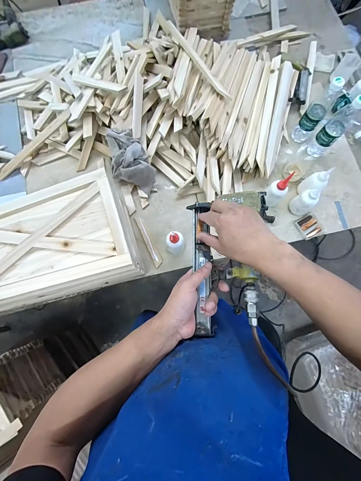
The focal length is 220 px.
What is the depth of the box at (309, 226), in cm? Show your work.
Endpoints: (303, 216), (315, 237)
Physical size ~ 8.0 cm
Size in the image = sqrt((315 - 303)**2 + (237 - 216)**2) = 24 px
Depth = focal length * physical size / size in the image = 220 * 8.0 / 24 = 73.3 cm
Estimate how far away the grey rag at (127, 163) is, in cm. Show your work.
Endpoints: (108, 129), (148, 195)
Physical size ~ 26.0 cm
Size in the image = sqrt((148 - 108)**2 + (195 - 129)**2) = 77 px
Depth = focal length * physical size / size in the image = 220 * 26.0 / 77 = 74.3 cm
